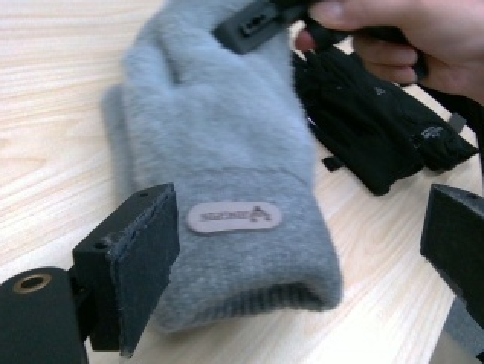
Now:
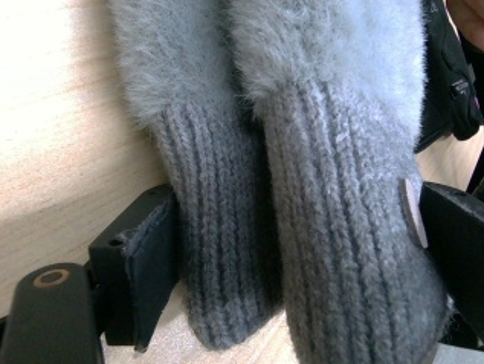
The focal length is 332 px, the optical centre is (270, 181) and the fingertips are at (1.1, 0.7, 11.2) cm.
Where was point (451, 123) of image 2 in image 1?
[421, 160]
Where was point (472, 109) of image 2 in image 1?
[454, 143]
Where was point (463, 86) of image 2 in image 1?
[435, 130]
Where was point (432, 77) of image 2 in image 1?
[388, 133]
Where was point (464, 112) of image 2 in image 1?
[441, 148]
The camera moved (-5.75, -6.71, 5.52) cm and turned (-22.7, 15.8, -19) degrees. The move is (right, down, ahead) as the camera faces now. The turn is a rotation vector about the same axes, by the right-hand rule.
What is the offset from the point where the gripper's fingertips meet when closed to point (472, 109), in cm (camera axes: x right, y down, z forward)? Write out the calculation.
Match in image 1: (454, 143)
Lens distortion: small
Corrected for the turn = (454, 143) rotated by (22.7, -15.8, 19) degrees = (383, 60)
Shift in x = 383 - 472 = -89 px
Pixels from centre = 383 - 270 = 113 px
Depth = (focal length · move right - pixels from centre · move ahead) / shift = (332 · (-5.75) - 113 · 5.52) / (-89) = (-1909 - 623.76) / (-89) = -2532.76 / (-89) = 28.5 cm
Right of the camera ≈ 17.6 cm
Down from the camera ≈ -6.2 cm
Offset = (right, down, depth) - fingertips = (17.6, -6.2, 28.5) - (1.1, 0.7, 11.2) = (16.5, -6.9, 17.3) cm
Between the fingers? no
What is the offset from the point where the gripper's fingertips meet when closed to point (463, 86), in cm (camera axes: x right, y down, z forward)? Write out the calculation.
Match in image 1: (435, 130)
Lens distortion: small
Corrected for the turn = (435, 130) rotated by (22.7, -15.8, 19) degrees = (374, 40)
Shift in x = 374 - 463 = -89 px
Pixels from centre = 374 - 270 = 104 px
Depth = (focal length · move right - pixels from centre · move ahead) / shift = (332 · (-5.75) - 104 · 5.52) / (-89) = (-1909 - 574.08) / (-89) = -2483.08 / (-89) = 27.9 cm
Right of the camera ≈ 16.4 cm
Down from the camera ≈ -8.0 cm
Offset = (right, down, depth) - fingertips = (16.4, -8.0, 27.9) - (1.1, 0.7, 11.2) = (15.3, -8.7, 16.7) cm
Between the fingers? no
